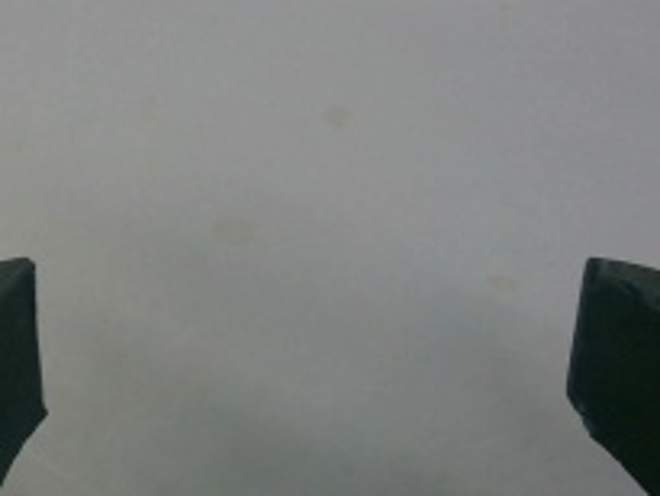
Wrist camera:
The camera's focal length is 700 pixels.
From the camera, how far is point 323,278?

Seen from the camera, point 323,278 lies at a depth of 15.1 centimetres.

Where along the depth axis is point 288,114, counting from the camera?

Measured from the camera, point 288,114 is 17.8 centimetres away.

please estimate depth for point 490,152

Measured from the camera, point 490,152 is 17.5 centimetres away.

